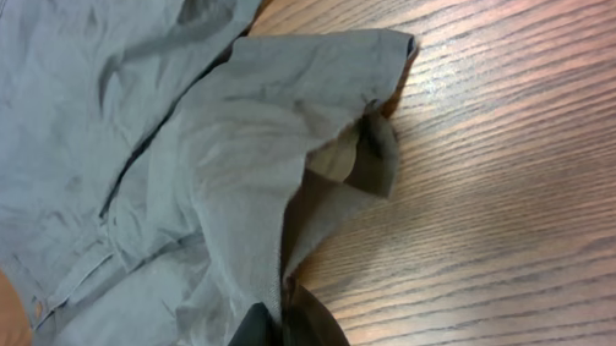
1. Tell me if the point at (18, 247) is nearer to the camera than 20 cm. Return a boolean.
false
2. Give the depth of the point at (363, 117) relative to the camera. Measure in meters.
0.264 m
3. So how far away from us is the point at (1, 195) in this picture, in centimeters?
40.9 cm
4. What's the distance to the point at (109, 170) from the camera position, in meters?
0.347 m
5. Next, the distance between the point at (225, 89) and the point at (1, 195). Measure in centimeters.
31.2 cm
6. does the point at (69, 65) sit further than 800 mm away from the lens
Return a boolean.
false
